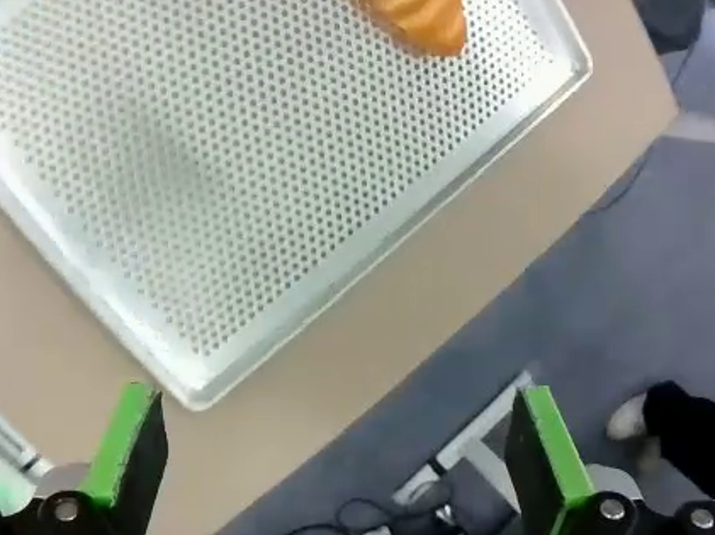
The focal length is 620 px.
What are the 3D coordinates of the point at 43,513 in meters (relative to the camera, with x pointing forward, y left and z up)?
(0.088, 0.052, -0.042)

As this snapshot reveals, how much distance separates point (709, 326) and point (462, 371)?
1.00 meters

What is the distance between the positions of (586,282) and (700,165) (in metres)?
0.57

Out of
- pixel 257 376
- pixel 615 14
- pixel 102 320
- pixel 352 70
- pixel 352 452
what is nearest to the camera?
pixel 102 320

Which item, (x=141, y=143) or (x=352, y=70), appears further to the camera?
(x=352, y=70)

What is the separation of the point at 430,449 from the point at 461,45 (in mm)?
1376

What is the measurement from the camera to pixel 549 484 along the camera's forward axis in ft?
0.35

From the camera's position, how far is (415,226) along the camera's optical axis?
1.420ft

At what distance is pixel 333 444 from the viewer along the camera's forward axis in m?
1.51

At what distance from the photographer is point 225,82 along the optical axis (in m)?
0.38

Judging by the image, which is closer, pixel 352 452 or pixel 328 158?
pixel 328 158

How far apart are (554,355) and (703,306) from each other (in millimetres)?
652

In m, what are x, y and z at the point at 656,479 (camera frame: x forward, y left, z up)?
(1.995, -1.095, -0.790)

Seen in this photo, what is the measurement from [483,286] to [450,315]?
3.5 cm

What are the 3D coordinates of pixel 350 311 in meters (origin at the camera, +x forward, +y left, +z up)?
(0.447, 0.005, -0.032)

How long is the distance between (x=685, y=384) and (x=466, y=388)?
919 mm

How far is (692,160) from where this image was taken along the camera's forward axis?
1.69 metres

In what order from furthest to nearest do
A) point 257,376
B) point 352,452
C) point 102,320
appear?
1. point 352,452
2. point 257,376
3. point 102,320

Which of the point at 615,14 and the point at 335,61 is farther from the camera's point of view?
the point at 615,14

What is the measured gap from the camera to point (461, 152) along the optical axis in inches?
17.47

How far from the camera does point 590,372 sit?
5.687 feet

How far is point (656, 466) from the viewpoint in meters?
1.97

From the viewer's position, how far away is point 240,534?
1.49m
